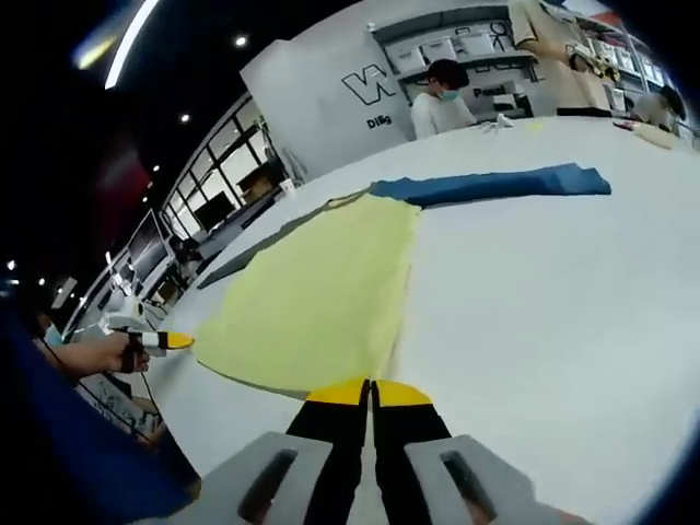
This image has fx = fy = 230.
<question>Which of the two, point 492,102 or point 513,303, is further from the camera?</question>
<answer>point 492,102</answer>
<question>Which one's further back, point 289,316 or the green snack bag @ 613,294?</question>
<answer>no green snack bag visible</answer>
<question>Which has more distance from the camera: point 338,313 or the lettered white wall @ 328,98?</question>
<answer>lettered white wall @ 328,98</answer>
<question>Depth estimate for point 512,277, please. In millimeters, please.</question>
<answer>156</answer>
